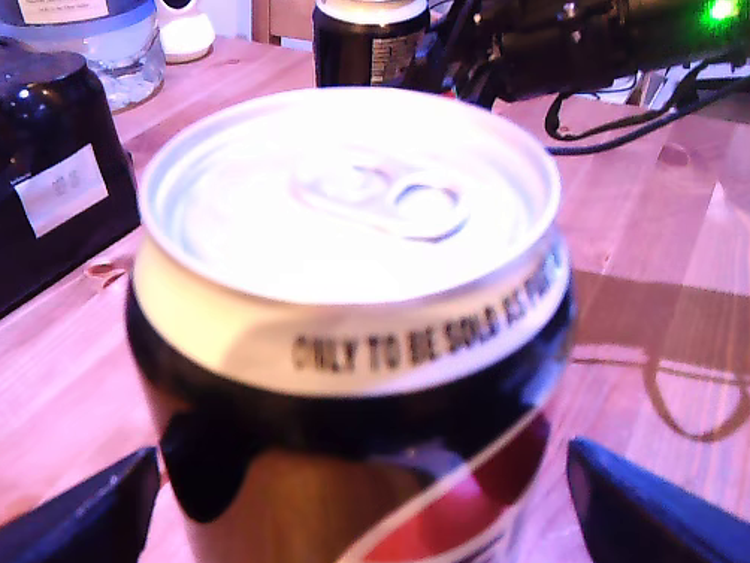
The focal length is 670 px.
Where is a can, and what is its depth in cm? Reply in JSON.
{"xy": [372, 12], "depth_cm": 35.2}
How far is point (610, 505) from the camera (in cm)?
11.3
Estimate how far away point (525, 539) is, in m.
0.301
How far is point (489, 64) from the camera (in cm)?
34.6
